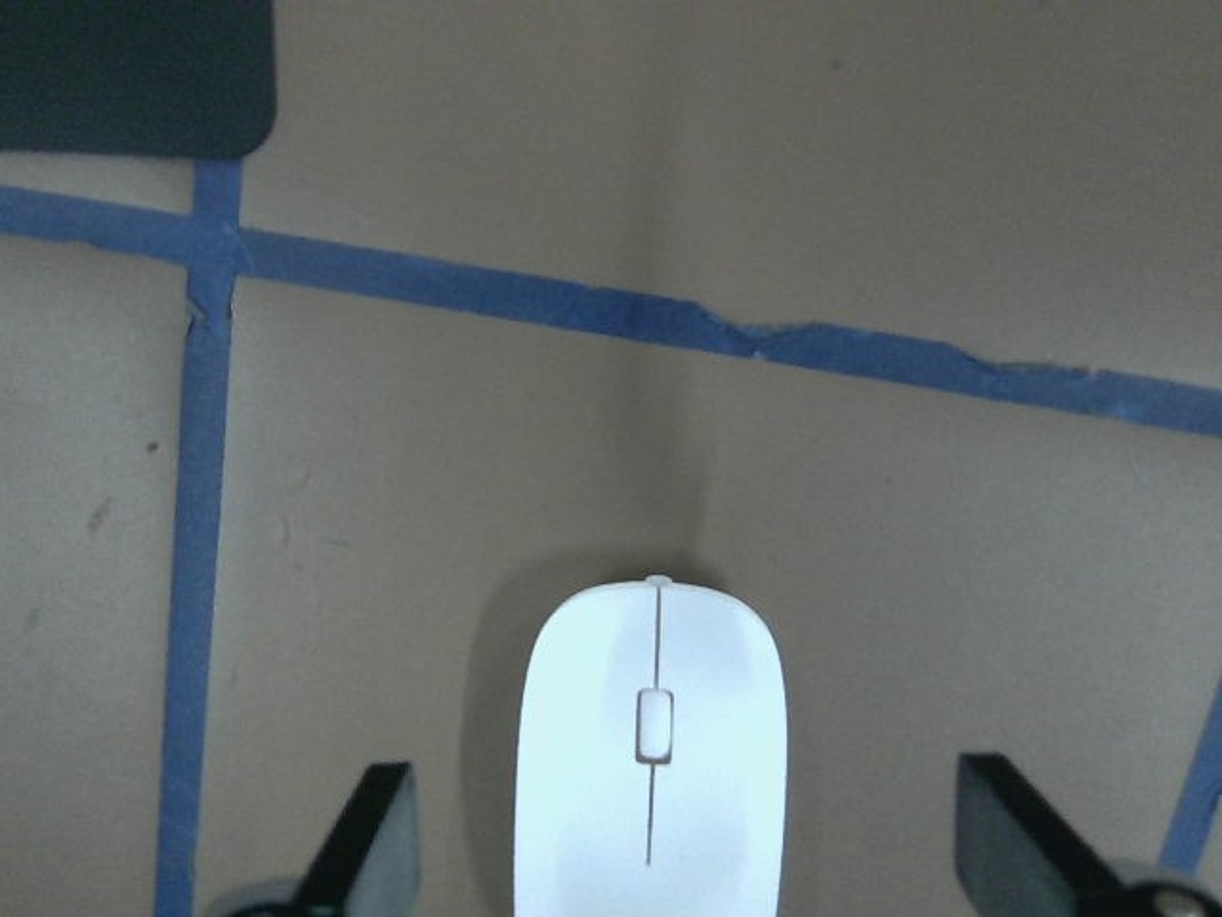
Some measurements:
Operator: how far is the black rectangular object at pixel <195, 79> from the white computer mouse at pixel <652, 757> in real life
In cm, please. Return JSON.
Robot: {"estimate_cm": 16.6}
